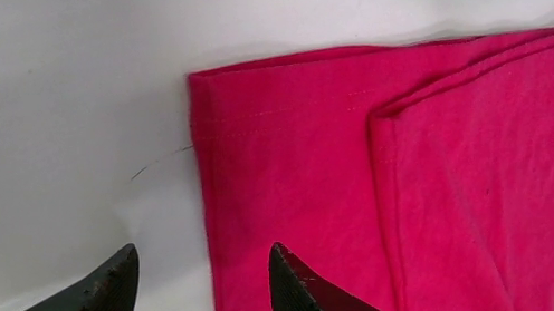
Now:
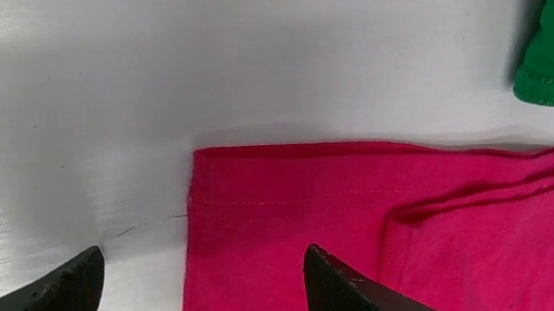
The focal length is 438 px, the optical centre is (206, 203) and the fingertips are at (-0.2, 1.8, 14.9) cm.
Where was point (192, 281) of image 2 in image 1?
[213, 213]
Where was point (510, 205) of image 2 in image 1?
[463, 89]
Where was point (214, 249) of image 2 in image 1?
[227, 174]
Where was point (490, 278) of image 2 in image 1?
[465, 165]
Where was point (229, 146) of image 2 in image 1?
[216, 67]
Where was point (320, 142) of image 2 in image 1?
[294, 52]
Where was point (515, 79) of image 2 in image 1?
out of view
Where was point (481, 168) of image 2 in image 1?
[432, 59]
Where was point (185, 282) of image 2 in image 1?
[206, 216]
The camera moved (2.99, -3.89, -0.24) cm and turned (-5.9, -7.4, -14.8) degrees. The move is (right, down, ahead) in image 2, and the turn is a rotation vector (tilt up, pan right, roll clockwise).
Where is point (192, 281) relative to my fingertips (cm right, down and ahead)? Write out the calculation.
Match in image 1: (213, 213)
Lens distortion: small
Corrected for the turn = (213, 213) rotated by (5.9, 7.4, 14.8) degrees = (273, 177)
Parallax in y = 177 − 281 = -104 px
Pixels from centre = 177 − 203 = -26 px
Depth = (focal length × move down − pixels from centre × move ahead) ÷ parallax = (438 × (-3.89) − (-26) × (-0.24)) ÷ (-104) = (-1703.82 − 6.24) ÷ (-104) = -1710.06 ÷ (-104) = 16.4 cm
Right of the camera = (x − centre x) × depth ÷ focal length = (192 − 206) × 16.4 ÷ 438 = -0.5 cm
Down from the camera = (y − centre y) × depth ÷ focal length = (281 − 203) × 16.4 ÷ 438 = 2.9 cm
From the fingertips = (right, down, depth) − fingertips = (-0.5, 2.9, 16.4) − (-0.2, 1.8, 14.9) = (-0.3, 1.1, 1.5) cm
Between the fingers? no
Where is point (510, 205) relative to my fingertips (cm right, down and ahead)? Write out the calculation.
Match in image 1: (463, 89)
Lens distortion: small
Corrected for the turn = (463, 89) rotated by (5.9, 7.4, 14.8) degrees = (584, 113)
Parallax in y = 113 − 205 = -92 px
Pixels from centre = 113 − 203 = -90 px
Depth = (focal length × move down − pixels from centre × move ahead) ÷ parallax = (438 × (-3.89) − (-90) × (-0.24)) ÷ (-92) = (-1703.82 − 21.6) ÷ (-92) = -1725.42 ÷ (-92) = 18.8 cm
Right of the camera ≈ 13.3 cm
Down from the camera ≈ 0.1 cm
From the fingertips = (right, down, depth) − fingertips = (13.3, 0.1, 18.8) − (-0.2, 1.8, 14.9) = (13.5, -1.7, 3.9) cm
Between the fingers? no
